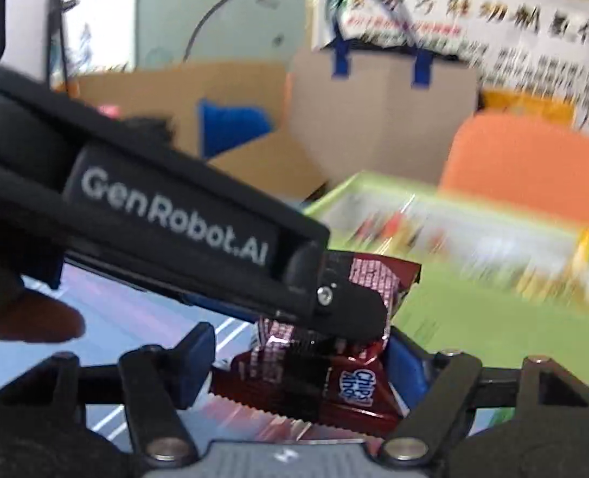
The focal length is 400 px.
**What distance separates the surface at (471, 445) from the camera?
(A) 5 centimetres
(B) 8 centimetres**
A

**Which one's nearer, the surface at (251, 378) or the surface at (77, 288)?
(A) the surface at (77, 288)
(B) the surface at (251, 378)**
B

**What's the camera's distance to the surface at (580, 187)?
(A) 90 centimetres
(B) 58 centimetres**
B

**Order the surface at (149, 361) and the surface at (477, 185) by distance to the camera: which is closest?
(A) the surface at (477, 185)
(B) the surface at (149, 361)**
B

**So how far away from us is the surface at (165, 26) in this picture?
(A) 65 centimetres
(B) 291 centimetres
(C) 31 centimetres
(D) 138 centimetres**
D

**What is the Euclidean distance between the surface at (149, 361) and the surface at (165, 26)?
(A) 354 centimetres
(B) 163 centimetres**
B

